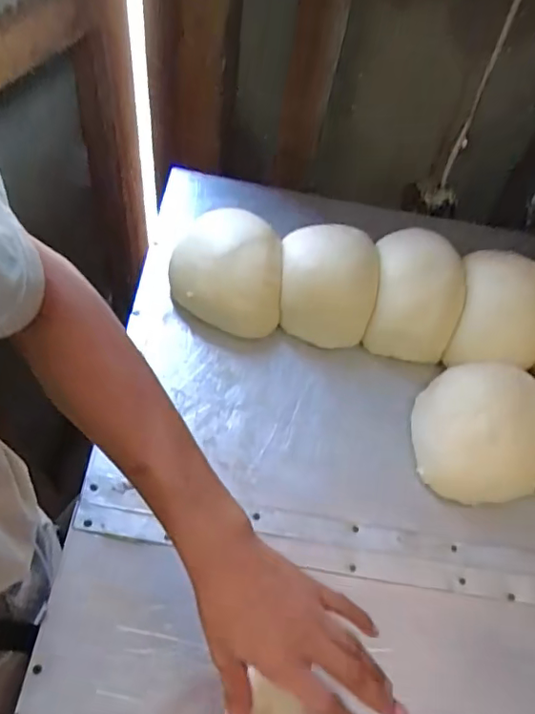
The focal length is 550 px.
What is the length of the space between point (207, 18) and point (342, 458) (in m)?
0.462

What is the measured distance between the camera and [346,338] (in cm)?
61.8

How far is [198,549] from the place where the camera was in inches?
13.17

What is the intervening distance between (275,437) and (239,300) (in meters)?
0.143

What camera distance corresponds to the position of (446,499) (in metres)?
0.527

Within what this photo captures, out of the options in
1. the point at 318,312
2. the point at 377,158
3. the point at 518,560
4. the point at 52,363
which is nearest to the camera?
the point at 52,363

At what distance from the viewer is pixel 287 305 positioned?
61.2cm

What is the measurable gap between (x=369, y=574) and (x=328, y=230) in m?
0.353

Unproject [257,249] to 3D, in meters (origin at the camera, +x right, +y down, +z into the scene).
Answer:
(-0.011, -0.104, 0.562)

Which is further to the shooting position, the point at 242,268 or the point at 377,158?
the point at 377,158

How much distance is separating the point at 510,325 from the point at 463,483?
0.174 meters

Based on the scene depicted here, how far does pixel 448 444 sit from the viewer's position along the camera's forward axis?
53.0cm

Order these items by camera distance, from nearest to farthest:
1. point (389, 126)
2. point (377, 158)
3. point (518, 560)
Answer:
point (518, 560)
point (389, 126)
point (377, 158)

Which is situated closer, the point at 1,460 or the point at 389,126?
the point at 1,460

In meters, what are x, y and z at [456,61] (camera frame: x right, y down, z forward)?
(0.207, -0.322, 0.664)

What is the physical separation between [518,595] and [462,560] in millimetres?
54

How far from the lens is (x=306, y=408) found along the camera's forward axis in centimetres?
55.9

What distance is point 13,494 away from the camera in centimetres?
36.4

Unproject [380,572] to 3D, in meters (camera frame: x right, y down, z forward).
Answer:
(0.101, 0.195, 0.486)

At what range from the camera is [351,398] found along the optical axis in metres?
0.570

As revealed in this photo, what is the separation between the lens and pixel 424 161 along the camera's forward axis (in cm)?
91.2

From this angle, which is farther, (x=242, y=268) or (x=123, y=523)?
(x=242, y=268)

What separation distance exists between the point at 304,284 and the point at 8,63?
0.351 metres
